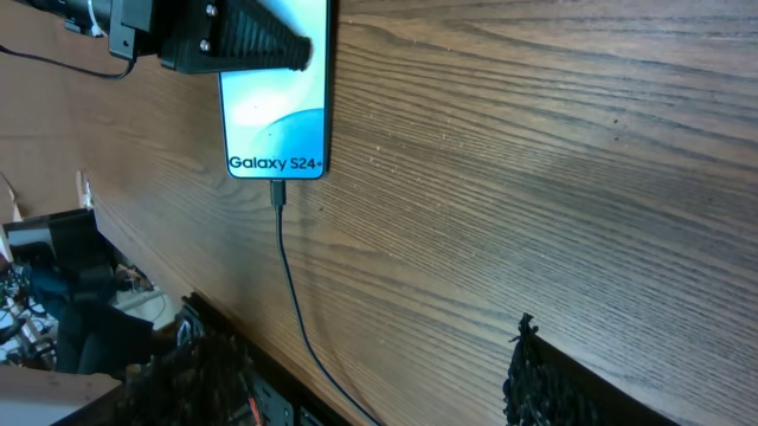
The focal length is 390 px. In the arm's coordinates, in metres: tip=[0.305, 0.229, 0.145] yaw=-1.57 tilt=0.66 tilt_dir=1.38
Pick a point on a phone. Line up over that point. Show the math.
Phone: pixel (275, 99)
Where the gripper would land: (546, 207)
Offset right in the image ≈ -0.181 m
Offset up in the image ≈ 0.054 m
Image right, in the arm's axes = (cos(yaw), sin(yaw)) = (cos(-1.57), sin(-1.57)) = (0.001, -1.000)
Image up, in the arm's axes = (-sin(yaw), cos(yaw)) = (1.000, 0.001)
Move = offset right * image right + offset up * image up = -0.181 * (0.001, -1.000) + 0.054 * (1.000, 0.001) = (0.054, 0.181) m
Target = tip + move = (0.305, 0.229) + (0.054, 0.181) = (0.359, 0.410) m
Length of the move = sqrt(0.054^2 + 0.181^2) = 0.189 m
Already lined up (within 0.02 m)? 0.189 >= 0.02, so no
